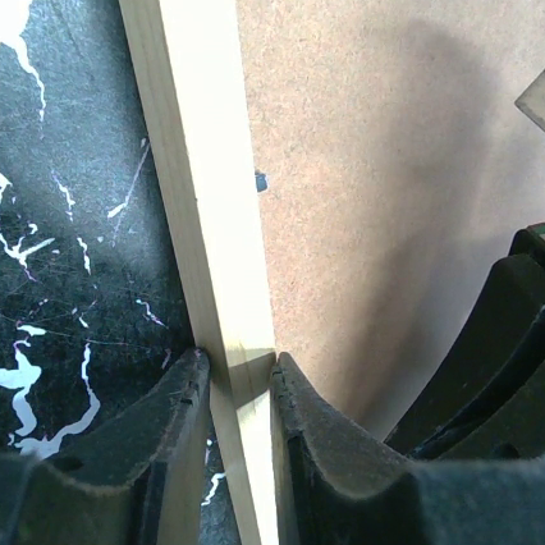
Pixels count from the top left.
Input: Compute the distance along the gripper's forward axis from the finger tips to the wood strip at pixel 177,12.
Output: 1.8cm.
